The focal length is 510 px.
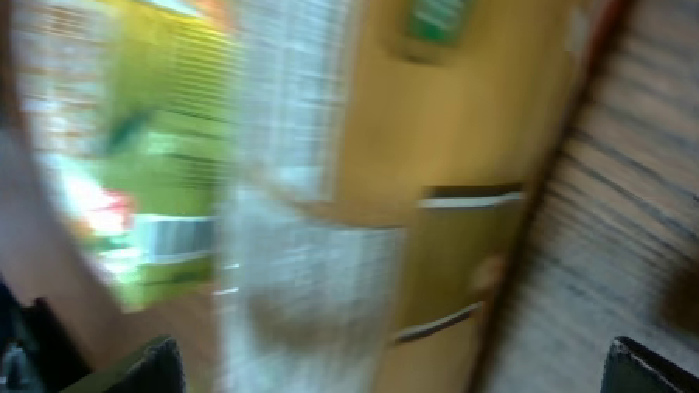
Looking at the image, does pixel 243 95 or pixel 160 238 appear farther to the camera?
pixel 160 238

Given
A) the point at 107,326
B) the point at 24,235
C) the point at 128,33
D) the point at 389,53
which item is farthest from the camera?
the point at 24,235

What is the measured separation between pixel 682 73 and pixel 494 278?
5.3cm

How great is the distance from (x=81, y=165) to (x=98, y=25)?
0.04 meters

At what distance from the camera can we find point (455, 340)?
106mm

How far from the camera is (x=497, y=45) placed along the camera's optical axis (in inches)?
2.83

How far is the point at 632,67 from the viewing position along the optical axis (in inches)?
3.51

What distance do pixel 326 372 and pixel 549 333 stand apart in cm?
5.4

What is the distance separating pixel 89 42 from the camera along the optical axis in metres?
0.14

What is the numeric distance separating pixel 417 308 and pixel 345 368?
0.02m

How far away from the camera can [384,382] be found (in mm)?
102

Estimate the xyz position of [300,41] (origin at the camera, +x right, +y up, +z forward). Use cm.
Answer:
(-0.7, 2.2, 7.2)

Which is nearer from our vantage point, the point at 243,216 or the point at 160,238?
the point at 243,216

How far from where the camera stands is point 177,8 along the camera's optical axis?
0.13m

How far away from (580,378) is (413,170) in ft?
0.24

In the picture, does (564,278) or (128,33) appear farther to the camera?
(128,33)

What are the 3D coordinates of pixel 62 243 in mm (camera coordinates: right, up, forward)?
(-190, -31, 352)

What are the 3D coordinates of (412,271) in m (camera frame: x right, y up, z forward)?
(0.011, -0.013, 0.089)

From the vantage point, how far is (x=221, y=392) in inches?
9.67

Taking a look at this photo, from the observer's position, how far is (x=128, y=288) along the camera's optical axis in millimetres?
180

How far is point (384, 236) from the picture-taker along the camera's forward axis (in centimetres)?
8.4

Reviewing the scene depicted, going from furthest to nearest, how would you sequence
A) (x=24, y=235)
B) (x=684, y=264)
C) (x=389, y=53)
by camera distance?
(x=24, y=235) > (x=684, y=264) > (x=389, y=53)
